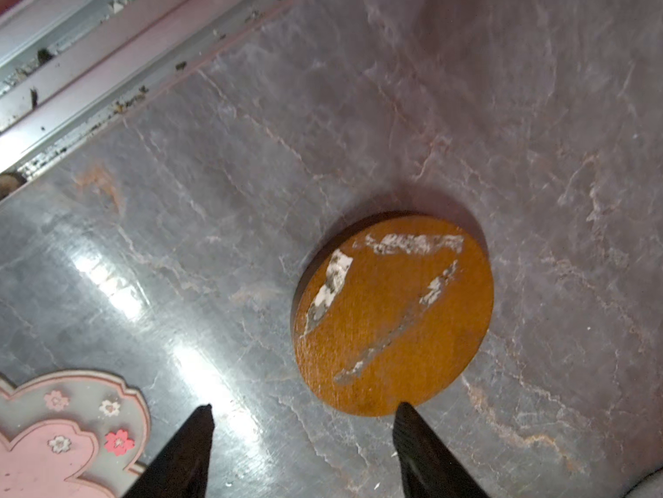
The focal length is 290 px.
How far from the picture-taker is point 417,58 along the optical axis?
5.07 inches

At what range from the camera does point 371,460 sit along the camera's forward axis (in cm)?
20.1

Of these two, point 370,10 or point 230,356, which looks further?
point 230,356

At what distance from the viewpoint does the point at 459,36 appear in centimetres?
13.1

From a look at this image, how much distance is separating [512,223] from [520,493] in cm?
22.8

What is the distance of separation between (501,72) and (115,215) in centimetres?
17.8

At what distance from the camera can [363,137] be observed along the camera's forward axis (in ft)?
0.436

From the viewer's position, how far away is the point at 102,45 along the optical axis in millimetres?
107

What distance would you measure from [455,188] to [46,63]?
0.182 metres

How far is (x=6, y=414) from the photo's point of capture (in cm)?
12.4

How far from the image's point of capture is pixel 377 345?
0.158 m

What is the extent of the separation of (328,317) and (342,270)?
0.024m

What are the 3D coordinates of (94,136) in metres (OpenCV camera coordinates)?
(-0.090, -0.040, 0.105)

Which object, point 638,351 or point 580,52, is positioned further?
point 638,351

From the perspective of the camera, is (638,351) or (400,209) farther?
(638,351)

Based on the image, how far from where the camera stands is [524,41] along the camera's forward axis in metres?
0.140

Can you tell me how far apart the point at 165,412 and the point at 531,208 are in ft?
0.720

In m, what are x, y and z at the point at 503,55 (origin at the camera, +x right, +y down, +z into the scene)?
(0.074, -0.079, 0.139)

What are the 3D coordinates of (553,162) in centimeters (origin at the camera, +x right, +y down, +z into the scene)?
(11.3, -4.1, 16.4)

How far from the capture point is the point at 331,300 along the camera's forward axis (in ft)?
0.459

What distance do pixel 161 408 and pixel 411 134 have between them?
0.582 feet

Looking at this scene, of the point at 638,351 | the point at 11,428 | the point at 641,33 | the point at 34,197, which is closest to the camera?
the point at 34,197

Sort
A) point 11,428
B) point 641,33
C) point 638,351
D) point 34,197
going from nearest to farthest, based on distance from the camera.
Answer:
point 34,197 < point 11,428 < point 641,33 < point 638,351
